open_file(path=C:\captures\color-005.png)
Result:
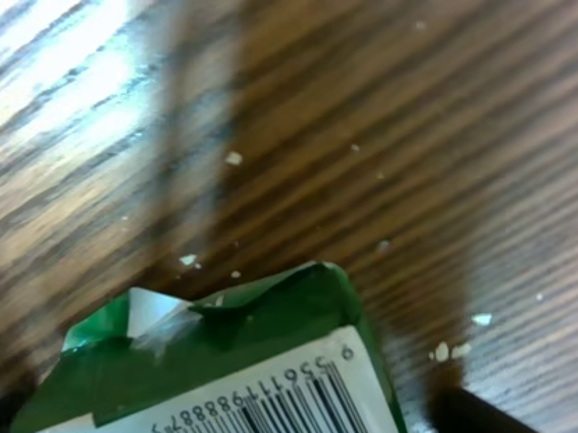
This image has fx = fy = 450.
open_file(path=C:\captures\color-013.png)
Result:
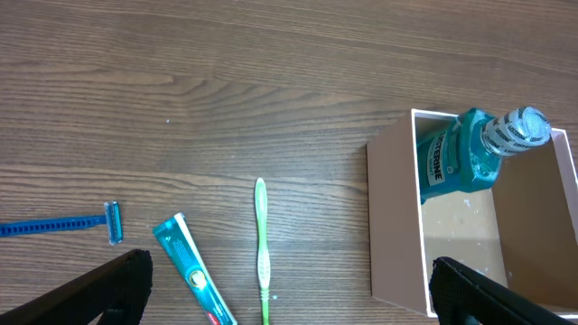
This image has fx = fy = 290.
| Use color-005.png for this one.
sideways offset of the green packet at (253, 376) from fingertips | 0.3 centimetres right |
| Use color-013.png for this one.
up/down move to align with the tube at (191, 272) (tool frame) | 15.1 centimetres down |
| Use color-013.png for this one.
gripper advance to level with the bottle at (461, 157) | 16.1 centimetres |
